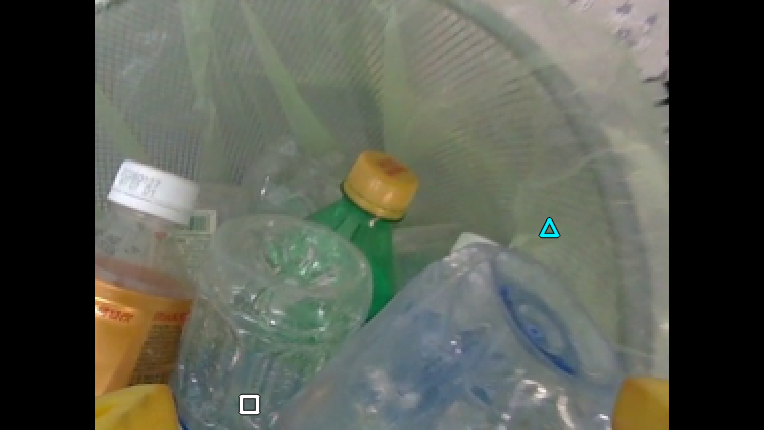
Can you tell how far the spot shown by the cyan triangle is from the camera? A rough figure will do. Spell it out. Nineteen centimetres.
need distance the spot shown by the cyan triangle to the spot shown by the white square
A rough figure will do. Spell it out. Twelve centimetres.
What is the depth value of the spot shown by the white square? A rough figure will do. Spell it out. Nineteen centimetres.
